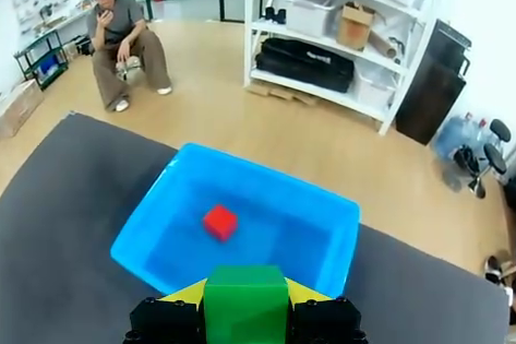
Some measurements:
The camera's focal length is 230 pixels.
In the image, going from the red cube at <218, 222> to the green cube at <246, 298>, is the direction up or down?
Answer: Down
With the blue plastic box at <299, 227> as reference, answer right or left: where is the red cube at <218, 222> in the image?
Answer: Left
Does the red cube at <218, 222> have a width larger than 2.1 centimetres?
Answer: Yes
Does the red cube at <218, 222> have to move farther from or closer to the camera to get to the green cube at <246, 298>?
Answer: Closer
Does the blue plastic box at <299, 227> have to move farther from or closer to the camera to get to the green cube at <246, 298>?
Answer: Closer
